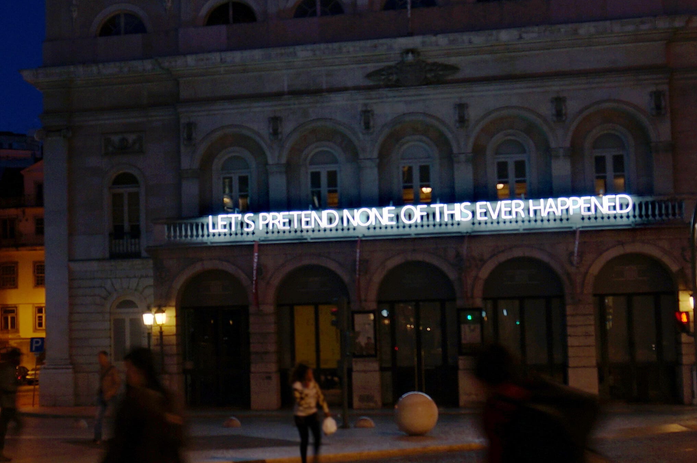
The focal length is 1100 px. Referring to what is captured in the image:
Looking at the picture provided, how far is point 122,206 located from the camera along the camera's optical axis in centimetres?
3830

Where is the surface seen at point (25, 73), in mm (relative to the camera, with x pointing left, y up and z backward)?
(11116, 5477, -37056)

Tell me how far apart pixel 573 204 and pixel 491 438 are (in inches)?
1170

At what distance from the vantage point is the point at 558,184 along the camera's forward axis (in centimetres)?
3661

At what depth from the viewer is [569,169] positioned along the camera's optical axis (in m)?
36.7

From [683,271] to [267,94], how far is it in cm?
1412

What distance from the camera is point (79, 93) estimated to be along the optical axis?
38.3 metres

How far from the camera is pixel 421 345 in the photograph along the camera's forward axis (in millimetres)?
35782

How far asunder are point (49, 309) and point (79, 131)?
6397 mm

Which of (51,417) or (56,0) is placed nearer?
(51,417)

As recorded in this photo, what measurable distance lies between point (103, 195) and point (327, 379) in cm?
1017

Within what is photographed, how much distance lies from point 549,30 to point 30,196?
46.5 metres

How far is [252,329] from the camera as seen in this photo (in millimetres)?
35284

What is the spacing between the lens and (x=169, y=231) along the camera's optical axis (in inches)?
1406

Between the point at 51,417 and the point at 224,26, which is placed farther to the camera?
the point at 224,26

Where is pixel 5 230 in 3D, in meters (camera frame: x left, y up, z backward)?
(23.44, 0.10, -73.34)

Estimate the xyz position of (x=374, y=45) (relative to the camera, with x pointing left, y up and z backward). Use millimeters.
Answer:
(-765, 6093, -36667)

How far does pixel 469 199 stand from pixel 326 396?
7938 millimetres

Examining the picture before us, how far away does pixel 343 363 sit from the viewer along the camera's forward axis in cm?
2545

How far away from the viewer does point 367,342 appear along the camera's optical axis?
3473 centimetres
